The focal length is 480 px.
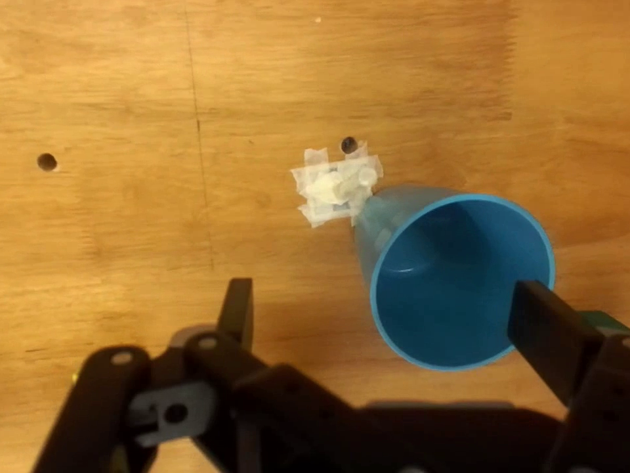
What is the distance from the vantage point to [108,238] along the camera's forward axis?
0.260 m

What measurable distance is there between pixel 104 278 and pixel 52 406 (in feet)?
0.301

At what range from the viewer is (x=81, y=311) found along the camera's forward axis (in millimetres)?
270

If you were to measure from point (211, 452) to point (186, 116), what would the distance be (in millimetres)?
182

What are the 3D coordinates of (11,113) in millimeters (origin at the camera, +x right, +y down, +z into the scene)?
(-153, -62, 236)

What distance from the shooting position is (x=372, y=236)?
214mm

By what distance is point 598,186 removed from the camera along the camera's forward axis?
11.28 inches

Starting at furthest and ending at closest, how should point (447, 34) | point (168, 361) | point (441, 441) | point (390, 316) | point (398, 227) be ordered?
point (447, 34) → point (390, 316) → point (398, 227) → point (168, 361) → point (441, 441)

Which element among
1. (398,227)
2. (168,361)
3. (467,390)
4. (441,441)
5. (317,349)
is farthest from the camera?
(467,390)

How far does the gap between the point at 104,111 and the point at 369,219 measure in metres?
0.146

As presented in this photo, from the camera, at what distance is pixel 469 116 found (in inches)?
10.44

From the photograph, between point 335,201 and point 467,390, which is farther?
point 467,390

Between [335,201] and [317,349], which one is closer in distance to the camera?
[335,201]

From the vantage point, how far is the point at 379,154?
265 millimetres

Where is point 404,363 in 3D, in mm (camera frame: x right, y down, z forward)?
(56, 80, 305)

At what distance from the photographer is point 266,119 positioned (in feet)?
0.827

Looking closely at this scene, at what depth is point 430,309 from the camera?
247mm

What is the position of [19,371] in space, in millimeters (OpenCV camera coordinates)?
(-175, 80, 276)

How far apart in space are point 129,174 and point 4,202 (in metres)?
0.068

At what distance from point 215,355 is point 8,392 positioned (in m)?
0.242

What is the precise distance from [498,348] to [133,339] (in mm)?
198

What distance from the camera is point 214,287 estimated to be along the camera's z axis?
27.6 cm

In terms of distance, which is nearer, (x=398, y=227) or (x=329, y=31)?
(x=398, y=227)
